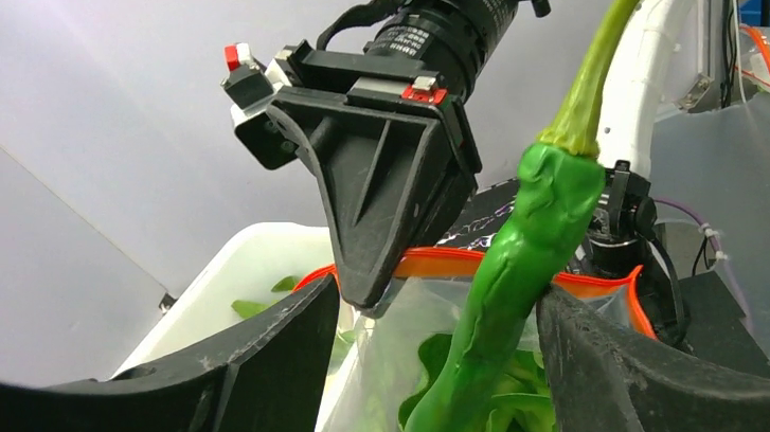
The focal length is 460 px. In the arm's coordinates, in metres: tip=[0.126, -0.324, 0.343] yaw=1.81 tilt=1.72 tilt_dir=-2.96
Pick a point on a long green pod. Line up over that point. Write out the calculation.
Long green pod: pixel (537, 239)
Spot straight below the gripper: below the picture
Gap right in the picture ≈ 0.036 m
Gap up in the picture ≈ -0.005 m, ignoring height (the point only appears above the landing spot because of the viewpoint)
Picture right, in the arm's axes = (cos(yaw), sin(yaw)) = (cos(1.81), sin(1.81)) = (-0.237, 0.972)
Picture up, in the arm's axes = (-sin(yaw), cos(yaw)) = (-0.972, -0.237)
Move = gap right · picture right + gap up · picture up = 0.036 · (-0.237, 0.972) + (-0.005) · (-0.972, -0.237) = (-0.004, 0.036) m
Goal = tip + move = (0.126, -0.324) + (-0.004, 0.036) = (0.122, -0.288) m
Distance to move = √((-0.004)² + 0.036²) = 0.036 m
Lined up already (within 0.02 m)? 0.036 ≥ 0.02, so no
